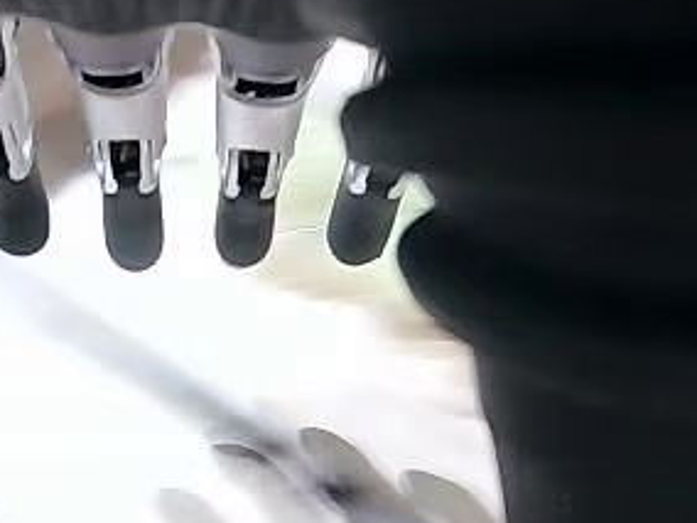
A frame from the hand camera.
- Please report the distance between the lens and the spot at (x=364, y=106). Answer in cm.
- Roughly 6.8 centimetres from the viewpoint.
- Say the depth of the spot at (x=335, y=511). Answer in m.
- 0.187 metres or so.
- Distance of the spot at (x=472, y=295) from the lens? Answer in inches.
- The camera is 2.5 inches from the spot at (x=472, y=295).
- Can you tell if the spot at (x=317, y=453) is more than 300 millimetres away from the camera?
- No.
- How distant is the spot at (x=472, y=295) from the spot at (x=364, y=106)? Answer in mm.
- About 18 millimetres.
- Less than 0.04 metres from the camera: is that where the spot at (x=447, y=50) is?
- No.
